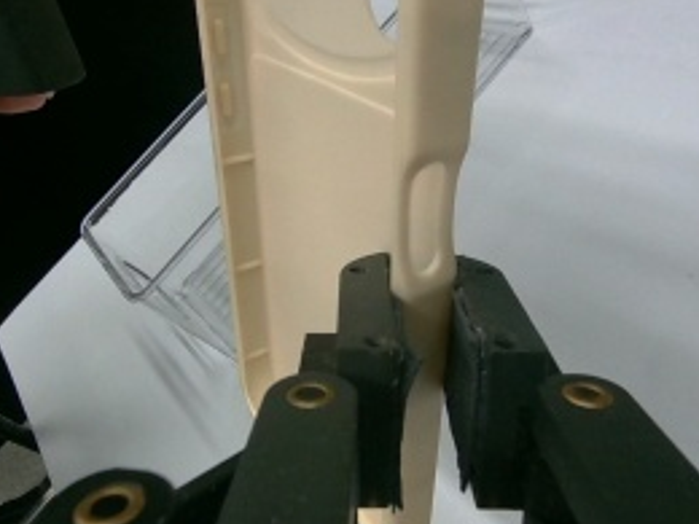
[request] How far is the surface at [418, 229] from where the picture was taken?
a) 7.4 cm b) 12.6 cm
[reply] a
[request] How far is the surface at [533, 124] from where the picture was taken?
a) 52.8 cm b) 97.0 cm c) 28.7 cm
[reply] c
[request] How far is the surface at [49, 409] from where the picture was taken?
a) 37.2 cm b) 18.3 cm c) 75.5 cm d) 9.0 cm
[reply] a
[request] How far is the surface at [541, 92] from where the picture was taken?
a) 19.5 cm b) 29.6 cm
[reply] b
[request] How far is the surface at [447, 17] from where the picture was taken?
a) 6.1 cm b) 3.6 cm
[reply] a
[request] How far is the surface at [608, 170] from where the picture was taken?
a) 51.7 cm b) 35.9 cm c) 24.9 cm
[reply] c
